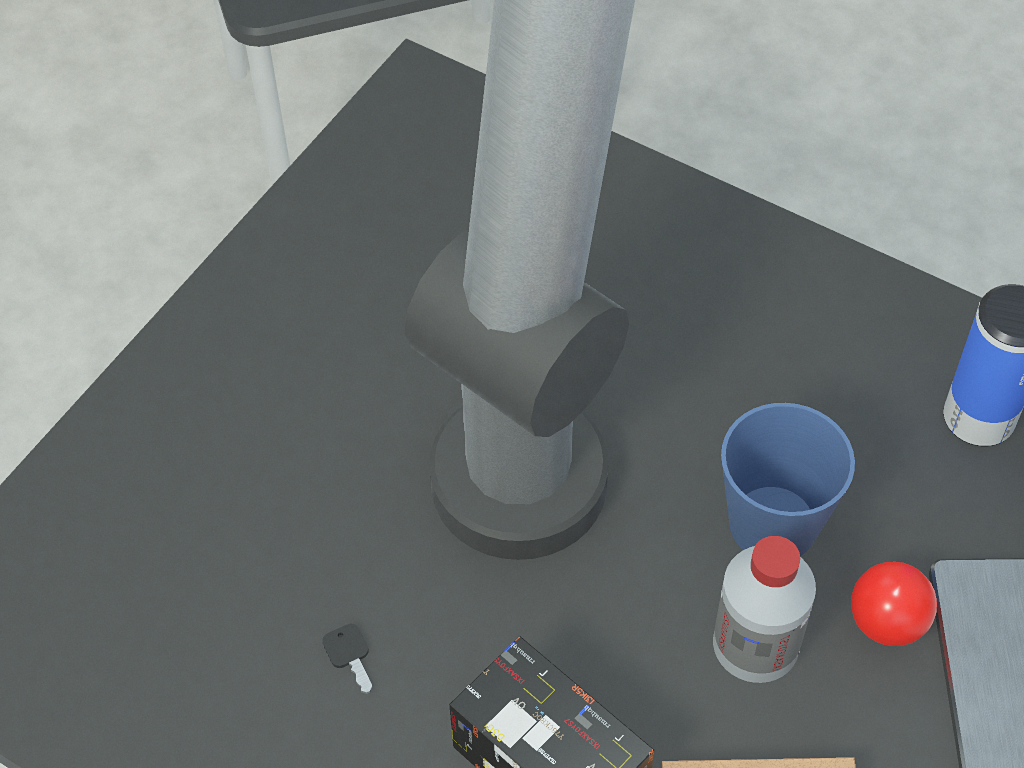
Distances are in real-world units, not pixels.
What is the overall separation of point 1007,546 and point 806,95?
1.467 m

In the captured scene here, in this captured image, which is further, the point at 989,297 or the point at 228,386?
the point at 228,386

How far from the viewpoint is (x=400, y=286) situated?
4.575ft

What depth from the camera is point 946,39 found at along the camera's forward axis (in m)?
2.681

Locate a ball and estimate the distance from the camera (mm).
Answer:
(894, 603), 1175 mm

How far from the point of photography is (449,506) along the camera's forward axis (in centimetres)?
124.4

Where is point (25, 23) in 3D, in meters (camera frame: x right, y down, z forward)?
(-0.744, -0.551, 2.721)

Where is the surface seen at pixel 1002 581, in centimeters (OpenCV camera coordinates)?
(33.9, 13.7, 123.0)

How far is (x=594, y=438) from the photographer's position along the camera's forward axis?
4.174 ft

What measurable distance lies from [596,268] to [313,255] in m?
0.225

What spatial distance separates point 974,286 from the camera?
95.26 inches

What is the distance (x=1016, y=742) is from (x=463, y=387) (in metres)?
0.430

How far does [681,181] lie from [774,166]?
1.127m

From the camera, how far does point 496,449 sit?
1.188m

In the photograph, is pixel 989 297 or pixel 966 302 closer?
pixel 989 297

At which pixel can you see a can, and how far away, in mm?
(990, 371), 1229 mm

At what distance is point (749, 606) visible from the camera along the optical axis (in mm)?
1132

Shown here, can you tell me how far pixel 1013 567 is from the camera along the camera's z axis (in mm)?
1236

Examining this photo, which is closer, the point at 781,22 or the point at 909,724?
the point at 909,724
